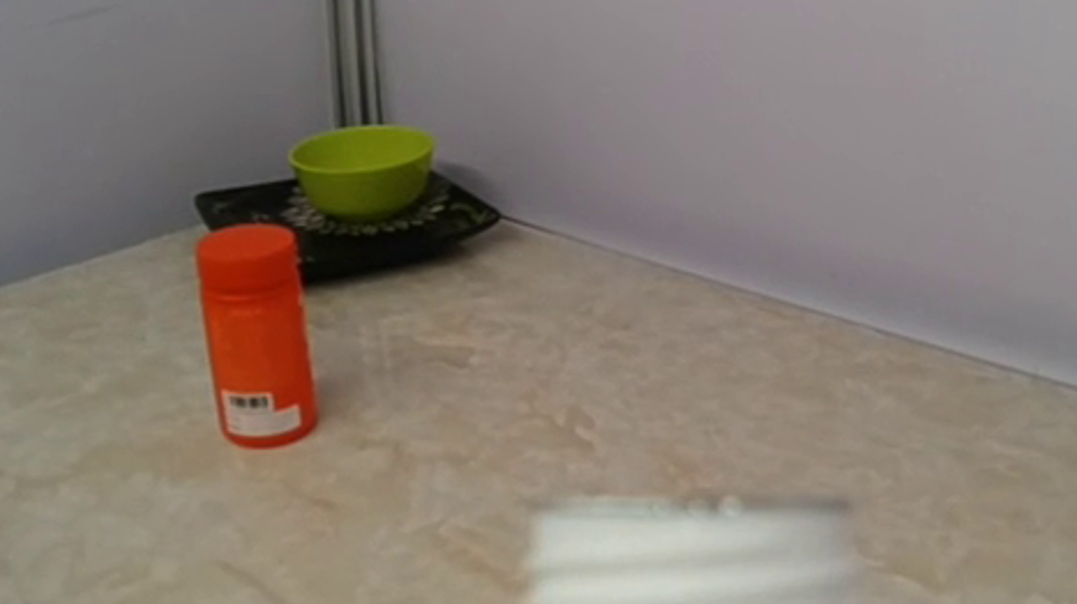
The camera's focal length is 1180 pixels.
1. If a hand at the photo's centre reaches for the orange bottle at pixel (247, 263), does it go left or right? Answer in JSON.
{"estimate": "left"}
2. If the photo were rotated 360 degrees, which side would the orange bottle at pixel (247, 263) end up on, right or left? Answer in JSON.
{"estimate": "left"}
